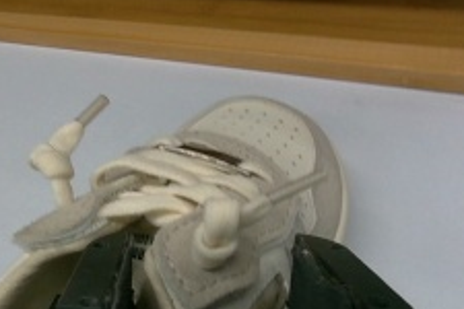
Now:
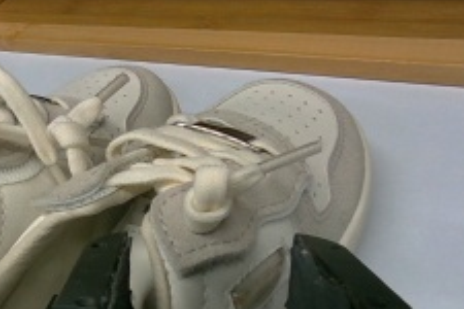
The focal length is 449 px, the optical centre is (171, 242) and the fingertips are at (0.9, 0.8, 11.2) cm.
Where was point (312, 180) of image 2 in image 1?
[78, 147]
